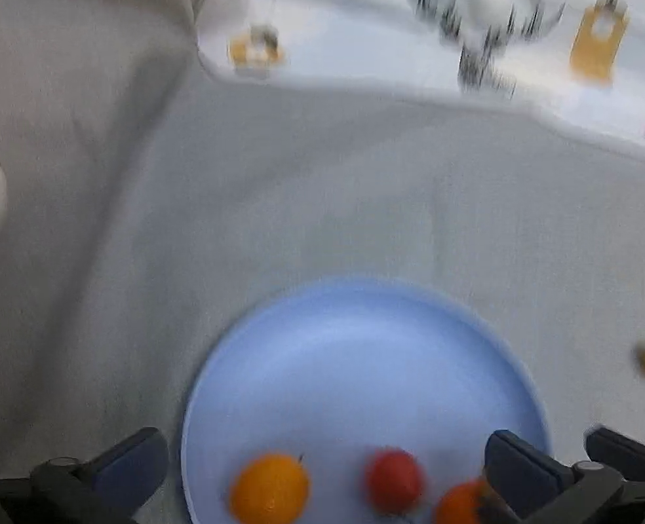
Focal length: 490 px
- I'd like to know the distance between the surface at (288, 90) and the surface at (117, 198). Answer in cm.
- Approx. 19.2 centimeters
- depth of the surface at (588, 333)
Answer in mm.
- Approx. 302 millimeters
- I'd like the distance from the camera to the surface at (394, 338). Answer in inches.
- Approx. 10.7 inches
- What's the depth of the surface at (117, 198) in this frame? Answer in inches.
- Approx. 11.4 inches
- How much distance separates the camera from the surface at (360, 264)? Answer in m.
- Approx. 0.312 meters
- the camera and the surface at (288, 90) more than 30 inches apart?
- Nope
